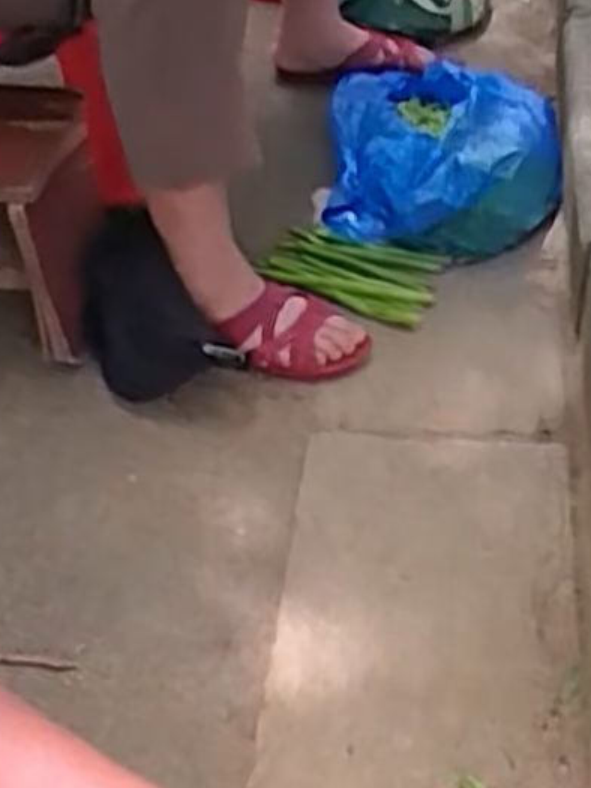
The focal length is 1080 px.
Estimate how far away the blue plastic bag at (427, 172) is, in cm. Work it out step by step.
Edges: (334, 160), (562, 161)
Real size ≈ 27.3 cm
Size in the image = √((562 − 334)² + (161 − 160)²) = 228 px
Distance from the camera = focal length × real size / size in the image = 1080 × 27.3 / 228 = 129.3 cm
